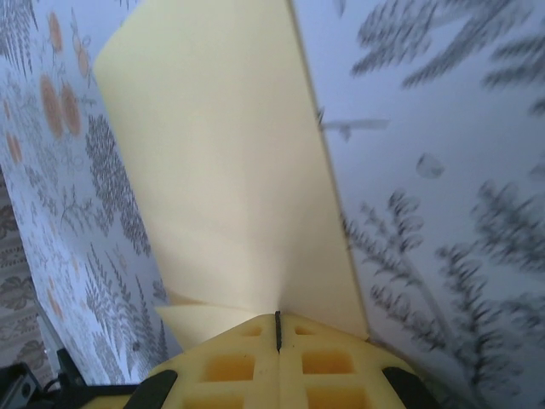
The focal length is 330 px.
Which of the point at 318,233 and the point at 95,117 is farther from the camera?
the point at 95,117

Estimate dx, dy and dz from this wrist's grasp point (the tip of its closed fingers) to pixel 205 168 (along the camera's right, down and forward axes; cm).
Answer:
(-2.3, -4.7, 1.0)

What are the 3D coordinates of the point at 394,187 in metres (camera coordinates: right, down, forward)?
(0.022, -0.003, 0.062)

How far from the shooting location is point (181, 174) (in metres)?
0.114

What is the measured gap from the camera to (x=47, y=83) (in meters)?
0.208

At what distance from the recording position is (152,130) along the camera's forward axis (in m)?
0.122

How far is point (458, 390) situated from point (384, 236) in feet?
0.104

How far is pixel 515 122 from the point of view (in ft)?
0.152

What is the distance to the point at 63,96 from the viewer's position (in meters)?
0.190

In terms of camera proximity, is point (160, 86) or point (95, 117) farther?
point (95, 117)

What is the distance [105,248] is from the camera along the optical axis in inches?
8.00

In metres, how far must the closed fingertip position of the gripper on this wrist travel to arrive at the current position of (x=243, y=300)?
0.018

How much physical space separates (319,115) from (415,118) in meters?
0.020

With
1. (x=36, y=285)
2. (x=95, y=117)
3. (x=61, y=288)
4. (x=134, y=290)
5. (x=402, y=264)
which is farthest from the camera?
(x=36, y=285)

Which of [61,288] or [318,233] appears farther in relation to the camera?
[61,288]

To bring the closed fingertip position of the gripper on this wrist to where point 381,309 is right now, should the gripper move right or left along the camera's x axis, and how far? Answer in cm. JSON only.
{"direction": "right", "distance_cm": 2.1}

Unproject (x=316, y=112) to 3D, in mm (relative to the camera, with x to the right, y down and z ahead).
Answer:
(9, -19, 70)

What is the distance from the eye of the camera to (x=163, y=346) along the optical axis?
0.562 ft

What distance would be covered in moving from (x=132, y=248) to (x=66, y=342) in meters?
0.374

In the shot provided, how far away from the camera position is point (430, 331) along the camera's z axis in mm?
63

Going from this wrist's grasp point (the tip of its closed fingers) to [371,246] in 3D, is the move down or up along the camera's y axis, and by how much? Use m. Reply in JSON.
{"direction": "up", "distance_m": 0.027}

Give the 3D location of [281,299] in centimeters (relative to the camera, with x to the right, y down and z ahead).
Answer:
(0.2, 2.6, 9.2)

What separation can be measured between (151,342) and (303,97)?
0.168 m

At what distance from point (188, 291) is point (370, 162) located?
97 millimetres

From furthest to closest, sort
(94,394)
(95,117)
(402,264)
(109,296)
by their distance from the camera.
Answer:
1. (109,296)
2. (95,117)
3. (94,394)
4. (402,264)

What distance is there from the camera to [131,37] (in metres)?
0.117
